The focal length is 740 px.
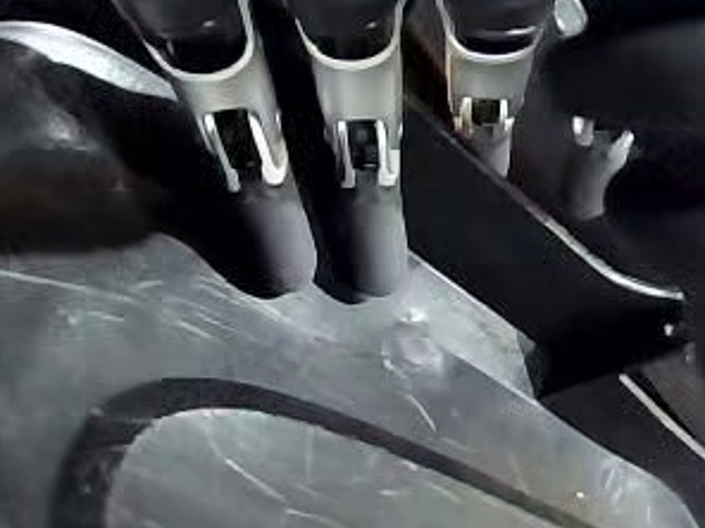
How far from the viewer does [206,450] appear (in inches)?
5.33

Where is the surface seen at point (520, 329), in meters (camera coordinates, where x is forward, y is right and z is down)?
(0.188, 0.043, 0.017)

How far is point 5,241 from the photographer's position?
0.131 m

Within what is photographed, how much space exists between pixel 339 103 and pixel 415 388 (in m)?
0.069

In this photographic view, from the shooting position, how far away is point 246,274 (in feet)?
0.506

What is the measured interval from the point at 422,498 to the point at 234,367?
0.051 meters

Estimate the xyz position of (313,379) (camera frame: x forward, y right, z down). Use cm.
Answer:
(15.6, -0.8, 2.5)

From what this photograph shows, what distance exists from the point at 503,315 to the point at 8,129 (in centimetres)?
11.4

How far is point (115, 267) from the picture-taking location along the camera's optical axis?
14.0 centimetres

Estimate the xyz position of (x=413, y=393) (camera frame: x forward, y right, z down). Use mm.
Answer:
(170, 14, 30)

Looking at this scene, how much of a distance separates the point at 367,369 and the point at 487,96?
63mm

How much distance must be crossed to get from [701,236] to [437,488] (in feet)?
0.387

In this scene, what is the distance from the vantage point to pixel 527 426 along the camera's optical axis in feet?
0.601

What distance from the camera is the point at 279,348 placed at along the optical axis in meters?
0.154

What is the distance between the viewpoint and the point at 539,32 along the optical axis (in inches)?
5.18

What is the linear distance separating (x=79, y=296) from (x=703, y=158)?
109mm

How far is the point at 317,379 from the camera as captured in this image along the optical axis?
0.156 meters

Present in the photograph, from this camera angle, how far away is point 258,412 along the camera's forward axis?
0.145 m
